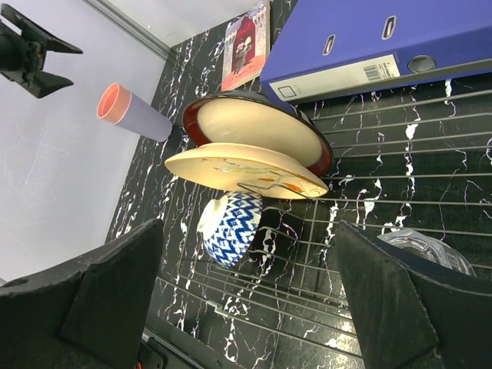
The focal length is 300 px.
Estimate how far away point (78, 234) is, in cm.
77.6
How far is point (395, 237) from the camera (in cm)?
25.0
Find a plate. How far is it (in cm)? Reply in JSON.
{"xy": [216, 165], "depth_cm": 39.5}
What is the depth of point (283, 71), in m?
0.45
